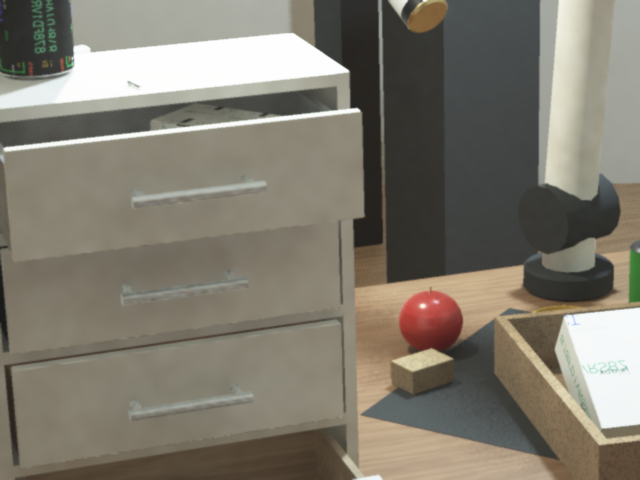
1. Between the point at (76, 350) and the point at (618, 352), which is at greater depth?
The point at (618, 352).
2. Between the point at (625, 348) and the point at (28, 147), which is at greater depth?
The point at (625, 348).
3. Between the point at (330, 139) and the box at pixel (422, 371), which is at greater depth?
The box at pixel (422, 371).
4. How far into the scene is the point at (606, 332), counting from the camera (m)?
2.08 m.
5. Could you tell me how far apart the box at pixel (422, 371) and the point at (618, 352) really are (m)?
0.27 m.
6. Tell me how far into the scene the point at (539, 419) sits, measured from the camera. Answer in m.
2.12 m.
